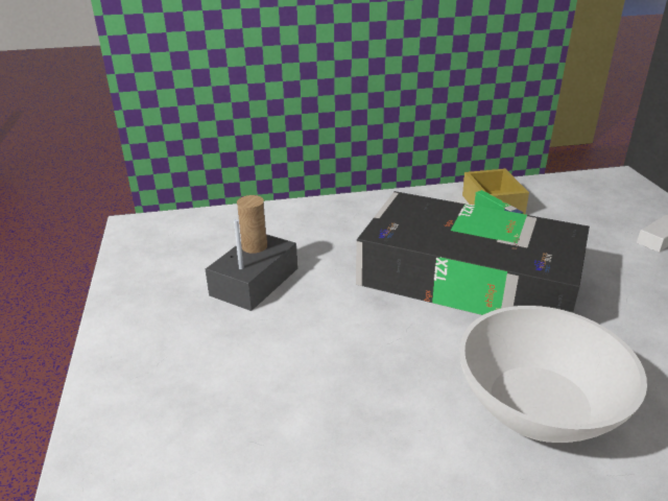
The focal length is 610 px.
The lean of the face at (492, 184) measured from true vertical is 0 degrees.
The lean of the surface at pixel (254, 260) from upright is 90 degrees.
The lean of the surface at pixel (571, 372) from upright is 41 degrees.
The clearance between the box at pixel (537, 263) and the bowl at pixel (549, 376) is 38 mm.
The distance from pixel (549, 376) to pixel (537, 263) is 130 mm.
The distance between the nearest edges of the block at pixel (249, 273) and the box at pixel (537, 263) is 84 mm.
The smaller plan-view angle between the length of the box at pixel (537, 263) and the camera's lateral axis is 24 degrees.
